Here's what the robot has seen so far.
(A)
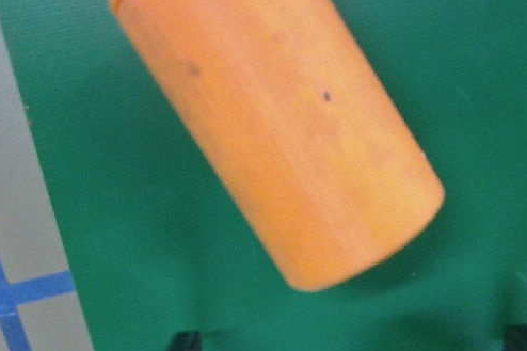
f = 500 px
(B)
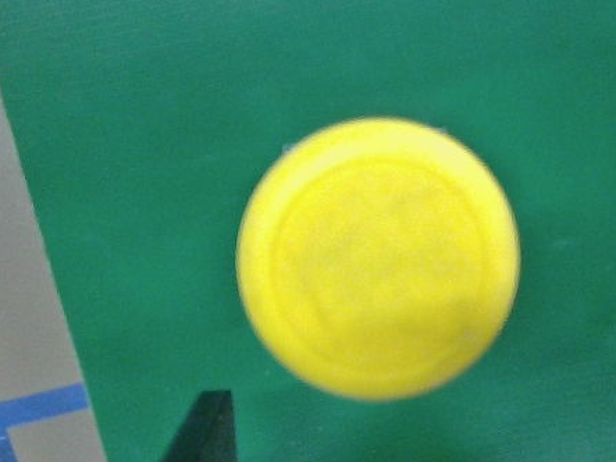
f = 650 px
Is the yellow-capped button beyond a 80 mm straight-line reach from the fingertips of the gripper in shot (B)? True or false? False
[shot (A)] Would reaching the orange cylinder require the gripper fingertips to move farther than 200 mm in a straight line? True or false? False
